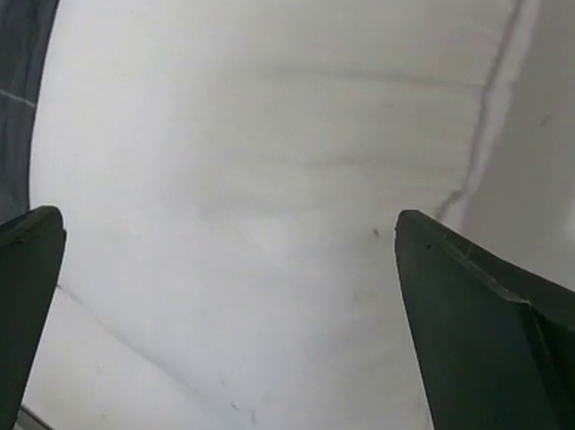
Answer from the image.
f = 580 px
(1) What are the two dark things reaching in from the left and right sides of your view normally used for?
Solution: Grasping and holding things
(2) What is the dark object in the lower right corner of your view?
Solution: It is one of your gripper's fingers.
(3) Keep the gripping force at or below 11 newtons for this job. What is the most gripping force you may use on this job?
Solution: I may use at most 11 newtons of gripping force.
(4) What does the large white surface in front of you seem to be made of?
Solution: Soft fabric
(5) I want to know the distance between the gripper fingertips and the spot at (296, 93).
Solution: Measured from the fingertips, the spot at (296, 93) is 7.9 cm away.
